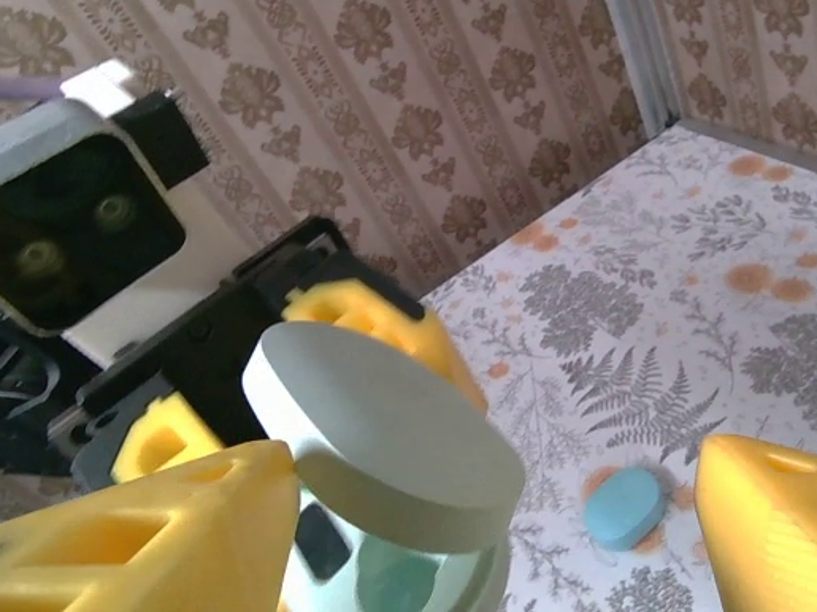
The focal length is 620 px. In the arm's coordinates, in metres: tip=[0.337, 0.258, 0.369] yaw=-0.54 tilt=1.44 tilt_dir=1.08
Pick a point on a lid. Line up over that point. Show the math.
Lid: pixel (381, 438)
Where the gripper would land: below the picture
Gap right in the picture: about -0.020 m
Gap up in the picture: about 0.009 m
Picture right, in the arm's axes = (cos(yaw), sin(yaw)) = (cos(-0.54), sin(-0.54)) = (0.858, -0.514)
Picture up, in the arm's axes = (-sin(yaw), cos(yaw)) = (0.514, 0.858)
Move = gap right * picture right + gap up * picture up = -0.020 * (0.858, -0.514) + 0.009 * (0.514, 0.858) = (-0.013, 0.018) m
New position = tip + move = (0.337, 0.258) + (-0.013, 0.018) = (0.324, 0.276) m
Length of the move = sqrt((-0.013)^2 + 0.018^2) = 0.022 m
Lined up before moving (within 0.02 m)? 0.022 >= 0.02, so no
